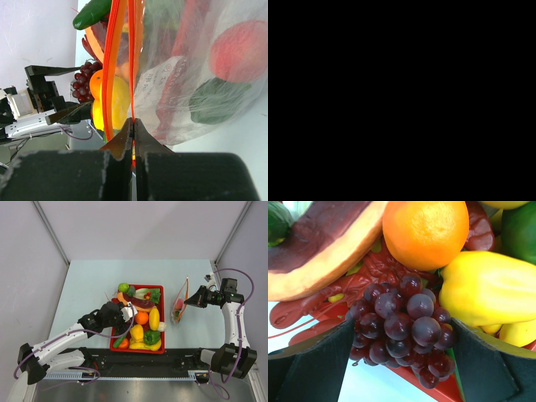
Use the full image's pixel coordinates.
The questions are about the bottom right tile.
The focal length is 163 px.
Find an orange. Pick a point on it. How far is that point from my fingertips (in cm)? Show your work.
Where the fingertips would meet: pixel (401, 319), depth ≈ 14.9 cm
Orange: pixel (424, 230), depth ≈ 12.3 cm
Forward = object depth − fingertip depth = 12.3 − 14.9 = -2.6 cm
Right of the fingertips ≈ 1.8 cm
Down from the fingertips ≈ -7.0 cm
Distance = √(forward² + right² + down²) = √((-2.6)² + 1.8² + (-7.0)²) = 7.7 cm
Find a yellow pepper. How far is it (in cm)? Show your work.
Position in the image: (485, 293)
Edges: (487, 251), (487, 325)
Apparent span = 325 − 251 = 74 px
Physical span ≈ 6.7 cm
Depth = focal length × physical span ÷ apparent span = 163 × 6.7 ÷ 74 = 14.8 cm
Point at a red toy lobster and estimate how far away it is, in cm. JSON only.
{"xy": [376, 272], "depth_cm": 19.2}
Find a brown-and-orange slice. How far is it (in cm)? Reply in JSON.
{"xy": [322, 255], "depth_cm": 17.0}
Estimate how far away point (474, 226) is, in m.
0.166
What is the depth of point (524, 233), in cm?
14.3
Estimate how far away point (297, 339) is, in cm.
20.6
